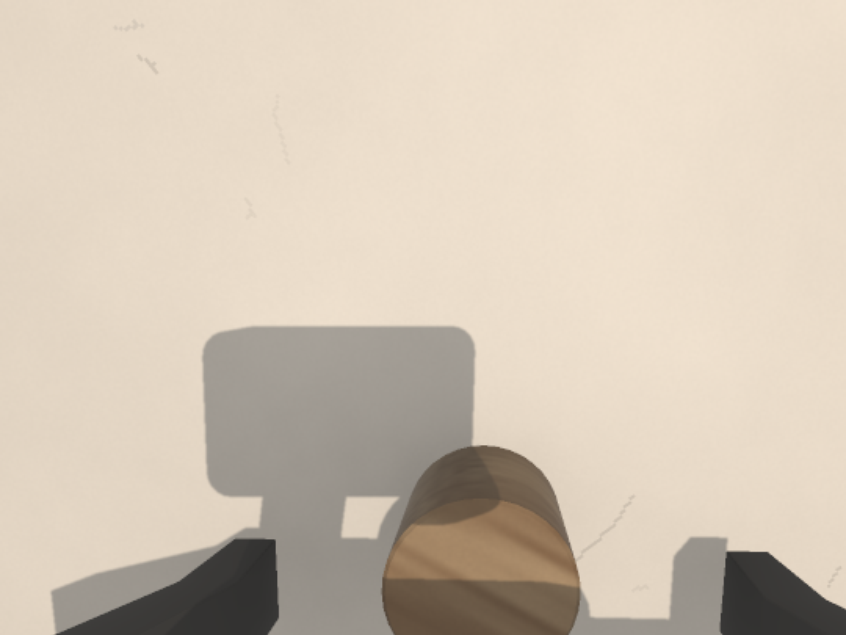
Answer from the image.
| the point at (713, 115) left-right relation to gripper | right |
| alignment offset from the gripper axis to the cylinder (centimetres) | 0.2 left, 1.3 up |
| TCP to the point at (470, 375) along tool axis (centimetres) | 1.2 |
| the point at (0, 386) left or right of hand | left |
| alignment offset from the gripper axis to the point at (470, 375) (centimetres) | 0.5 left, 3.7 up |
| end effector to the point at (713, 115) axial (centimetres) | 1.3 |
